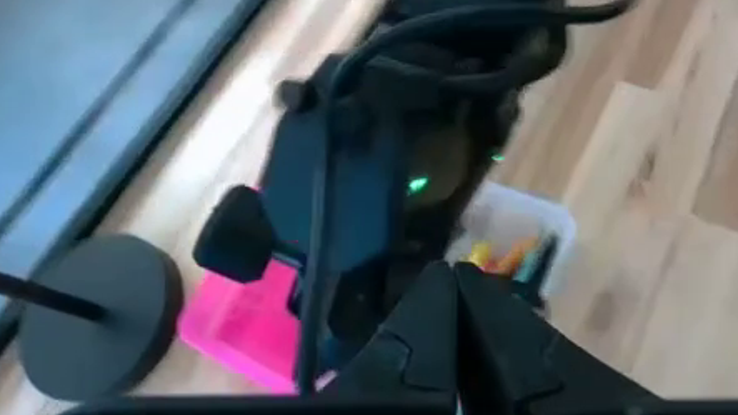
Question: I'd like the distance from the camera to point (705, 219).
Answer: 40.3 centimeters.

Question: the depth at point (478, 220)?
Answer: 45.7 centimeters.

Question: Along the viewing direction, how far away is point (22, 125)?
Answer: 206.2 centimeters.

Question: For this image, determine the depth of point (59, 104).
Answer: 205.6 centimeters.

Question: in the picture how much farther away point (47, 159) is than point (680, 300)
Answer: 156.3 centimeters.

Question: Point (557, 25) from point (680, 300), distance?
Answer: 26.2 centimeters.

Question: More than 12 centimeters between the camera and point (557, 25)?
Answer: Yes.

